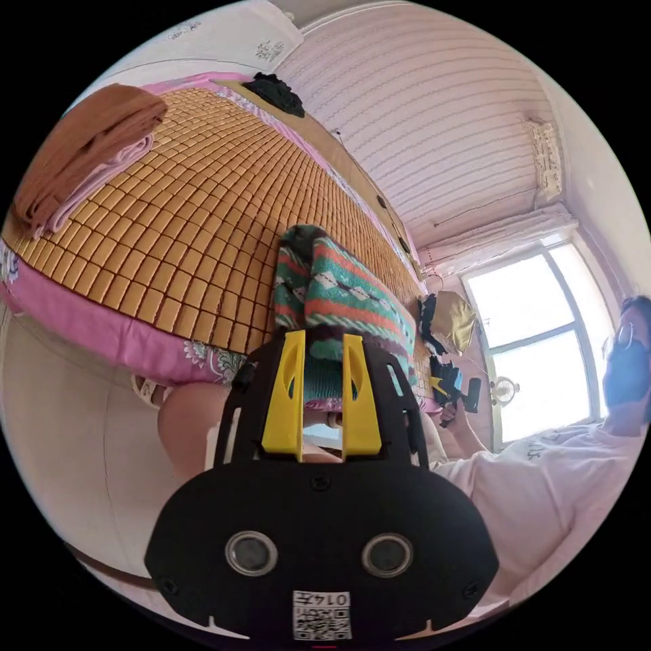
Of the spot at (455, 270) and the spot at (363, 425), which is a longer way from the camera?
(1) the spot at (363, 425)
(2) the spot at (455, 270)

2

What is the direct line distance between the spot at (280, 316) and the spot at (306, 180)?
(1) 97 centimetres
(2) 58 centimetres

2

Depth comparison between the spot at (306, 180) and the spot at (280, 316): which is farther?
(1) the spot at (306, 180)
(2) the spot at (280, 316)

1

